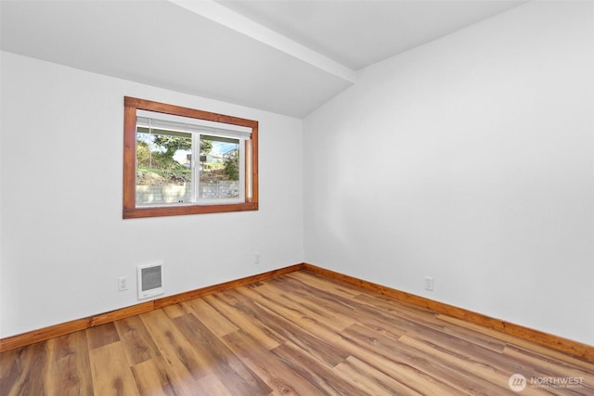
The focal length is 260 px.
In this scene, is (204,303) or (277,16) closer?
(277,16)

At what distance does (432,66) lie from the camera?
2383mm

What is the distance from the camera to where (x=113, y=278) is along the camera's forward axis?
7.32 feet

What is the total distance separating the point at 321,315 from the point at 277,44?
8.11 ft

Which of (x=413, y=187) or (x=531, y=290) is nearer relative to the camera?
(x=531, y=290)

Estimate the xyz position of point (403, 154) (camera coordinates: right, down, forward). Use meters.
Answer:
(1.08, -0.44, 2.60)

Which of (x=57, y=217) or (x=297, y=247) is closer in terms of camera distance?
(x=57, y=217)

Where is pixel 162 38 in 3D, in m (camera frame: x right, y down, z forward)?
(-1.03, -1.23, 1.98)

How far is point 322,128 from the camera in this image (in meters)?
3.44

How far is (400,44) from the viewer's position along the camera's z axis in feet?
8.02

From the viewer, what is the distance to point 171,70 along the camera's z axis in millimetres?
2285

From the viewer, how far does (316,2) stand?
6.32ft

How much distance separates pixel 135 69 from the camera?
2.19 metres

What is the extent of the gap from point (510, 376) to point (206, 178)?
2.99 m

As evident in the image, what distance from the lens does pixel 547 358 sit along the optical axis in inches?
66.6

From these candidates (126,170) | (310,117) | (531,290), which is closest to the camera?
(531,290)

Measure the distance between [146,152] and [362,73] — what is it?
97.5 inches

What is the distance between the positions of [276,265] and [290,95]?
7.13 feet

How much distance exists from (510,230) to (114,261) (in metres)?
3.26

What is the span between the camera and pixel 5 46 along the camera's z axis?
1.78 metres

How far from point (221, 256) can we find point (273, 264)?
30.1 inches

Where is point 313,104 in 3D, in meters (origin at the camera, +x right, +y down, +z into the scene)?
(0.21, -1.23, 3.37)

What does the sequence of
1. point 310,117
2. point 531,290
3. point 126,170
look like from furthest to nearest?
1. point 310,117
2. point 126,170
3. point 531,290
